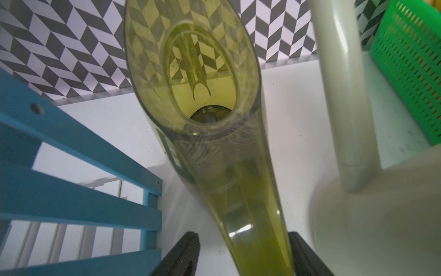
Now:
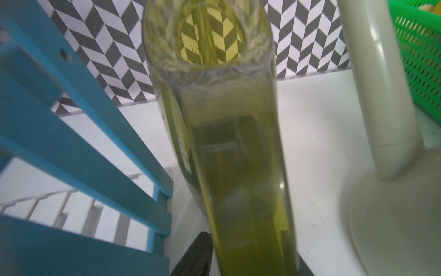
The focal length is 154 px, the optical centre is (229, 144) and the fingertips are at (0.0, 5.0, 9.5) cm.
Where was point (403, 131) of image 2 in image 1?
[363, 156]
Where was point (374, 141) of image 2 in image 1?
[340, 159]
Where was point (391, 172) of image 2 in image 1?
[351, 186]
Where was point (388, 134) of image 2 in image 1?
[351, 156]
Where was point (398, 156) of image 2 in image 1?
[357, 175]
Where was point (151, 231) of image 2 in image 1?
[144, 232]
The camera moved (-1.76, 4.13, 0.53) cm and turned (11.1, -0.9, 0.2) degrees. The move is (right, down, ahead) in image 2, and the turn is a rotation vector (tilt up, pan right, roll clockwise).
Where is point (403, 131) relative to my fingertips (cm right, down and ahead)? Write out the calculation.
Same point in image 1: (363, 156)
Lens distortion: small
Corrected for the turn = (363, 156) rotated by (-11.1, 0.9, -0.2) degrees = (372, 187)
Parallax in y = 187 - 131 = 56 px
Pixels from centre = 187 - 144 = 43 px
Depth = (focal length × move down - pixels from centre × move ahead) / parallax = (154 × 4.13 - 43 × 0.53) / 56 = (636.02 - 22.79) / 56 = 613.23 / 56 = 11.0 cm
Right of the camera = (x - centre x) × depth / focal length = (403 - 229) × 11.0 / 154 = 12.4 cm
Down from the camera = (y - centre y) × depth / focal length = (131 - 144) × 11.0 / 154 = -0.9 cm
From the fingertips = (right, down, depth) - fingertips = (12.4, -0.9, 11.0) - (0.0, 5.0, 9.5) = (12.4, -5.9, 1.5) cm
If I closed now, would that point be between the fingertips? no
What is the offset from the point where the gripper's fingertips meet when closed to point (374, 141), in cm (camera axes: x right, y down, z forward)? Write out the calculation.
Same point in image 1: (340, 159)
Lens distortion: small
Corrected for the turn = (340, 159) rotated by (-11.1, 0.9, -0.2) degrees = (348, 190)
Parallax in y = 190 - 141 = 49 px
Pixels from centre = 190 - 144 = 46 px
Depth = (focal length × move down - pixels from centre × move ahead) / parallax = (154 × 4.13 - 46 × 0.53) / 49 = (636.02 - 24.38) / 49 = 611.64 / 49 = 12.5 cm
Right of the camera = (x - centre x) × depth / focal length = (374 - 229) × 12.5 / 154 = 11.8 cm
Down from the camera = (y - centre y) × depth / focal length = (141 - 144) × 12.5 / 154 = -0.2 cm
From the fingertips = (right, down, depth) - fingertips = (11.8, -0.2, 12.5) - (0.0, 5.0, 9.5) = (11.8, -5.2, 3.0) cm
If I closed now, would that point be between the fingertips? no
